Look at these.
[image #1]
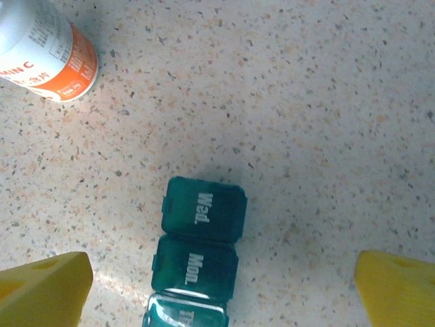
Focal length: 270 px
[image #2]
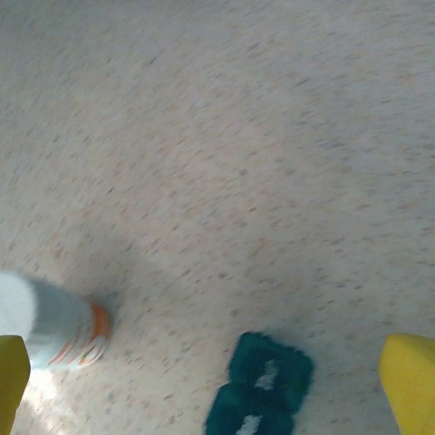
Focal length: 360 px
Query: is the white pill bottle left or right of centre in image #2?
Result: left
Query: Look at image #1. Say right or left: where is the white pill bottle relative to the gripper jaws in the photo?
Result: left
